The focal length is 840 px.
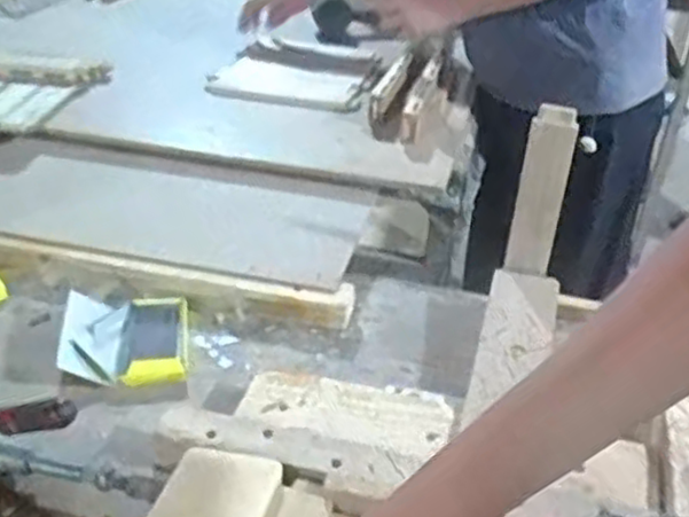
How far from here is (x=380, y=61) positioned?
4.627ft

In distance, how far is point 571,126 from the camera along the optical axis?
32.87 inches

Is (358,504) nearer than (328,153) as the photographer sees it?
Yes

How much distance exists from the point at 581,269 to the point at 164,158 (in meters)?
0.66

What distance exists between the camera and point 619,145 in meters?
1.24

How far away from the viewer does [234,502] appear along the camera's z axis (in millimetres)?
638

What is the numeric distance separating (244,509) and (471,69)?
95.3 cm

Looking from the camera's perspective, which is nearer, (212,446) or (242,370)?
(212,446)

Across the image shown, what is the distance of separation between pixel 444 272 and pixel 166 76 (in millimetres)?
582

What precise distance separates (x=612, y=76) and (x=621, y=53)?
0.03 m

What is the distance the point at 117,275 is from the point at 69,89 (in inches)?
15.89

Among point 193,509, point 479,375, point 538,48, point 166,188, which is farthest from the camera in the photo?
point 538,48

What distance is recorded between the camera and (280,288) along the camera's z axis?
0.93 meters

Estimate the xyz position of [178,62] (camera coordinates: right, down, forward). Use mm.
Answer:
(-287, -338, 1452)

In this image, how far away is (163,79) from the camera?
1390mm

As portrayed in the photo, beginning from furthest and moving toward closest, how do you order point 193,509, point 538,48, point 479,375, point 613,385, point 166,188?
1. point 538,48
2. point 166,188
3. point 479,375
4. point 193,509
5. point 613,385

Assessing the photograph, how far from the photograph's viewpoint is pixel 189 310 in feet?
2.98

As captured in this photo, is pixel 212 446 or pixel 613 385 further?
pixel 212 446

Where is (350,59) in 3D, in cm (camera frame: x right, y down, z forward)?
(1.0, -34.5, 144.6)

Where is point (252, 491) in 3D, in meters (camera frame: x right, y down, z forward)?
(-0.071, 0.180, 0.651)

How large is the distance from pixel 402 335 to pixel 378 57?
2.245 feet

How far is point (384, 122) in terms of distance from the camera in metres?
1.20

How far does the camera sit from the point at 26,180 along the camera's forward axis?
1057 mm
